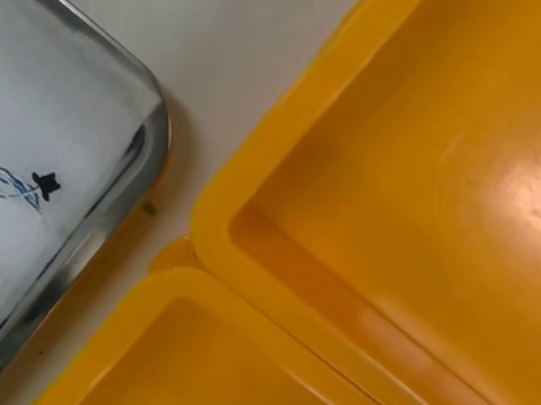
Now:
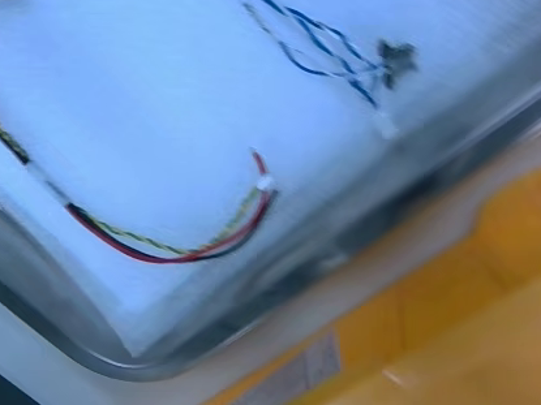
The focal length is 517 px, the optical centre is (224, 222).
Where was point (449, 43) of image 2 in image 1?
[73, 168]
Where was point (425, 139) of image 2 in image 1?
[67, 229]
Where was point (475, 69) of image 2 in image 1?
[90, 182]
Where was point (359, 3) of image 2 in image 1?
[13, 151]
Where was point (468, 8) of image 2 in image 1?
[77, 147]
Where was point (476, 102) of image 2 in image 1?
[88, 202]
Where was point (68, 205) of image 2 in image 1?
out of view
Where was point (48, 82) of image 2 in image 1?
out of view
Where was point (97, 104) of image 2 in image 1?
out of view
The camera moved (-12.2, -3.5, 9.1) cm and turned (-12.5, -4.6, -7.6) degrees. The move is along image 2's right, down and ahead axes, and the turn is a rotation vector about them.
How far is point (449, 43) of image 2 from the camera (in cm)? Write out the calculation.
In image 1: (73, 168)
Lens distortion: small
Corrected for the turn = (73, 168) rotated by (12.5, 4.6, 7.6) degrees = (127, 34)
Parallax in x = 127 - 449 = -322 px
Pixels from centre = 127 - 224 = -97 px
Depth = (focal length × move right - pixels from centre × move ahead) / parallax = (517 × (-12.2) - (-97) × 9.1) / (-322) = (-6307.4 - (-882.7)) / (-322) = -5424.7 / (-322) = 16.8 cm
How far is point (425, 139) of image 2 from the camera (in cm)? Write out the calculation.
In image 1: (67, 229)
Lens distortion: small
Corrected for the turn = (67, 229) rotated by (12.5, 4.6, 7.6) degrees = (116, 98)
Parallax in x = 116 - 425 = -309 px
Pixels from centre = 116 - 224 = -108 px
Depth = (focal length × move right - pixels from centre × move ahead) / parallax = (517 × (-12.2) - (-108) × 9.1) / (-309) = (-6307.4 - (-982.8)) / (-309) = -5324.6 / (-309) = 17.2 cm
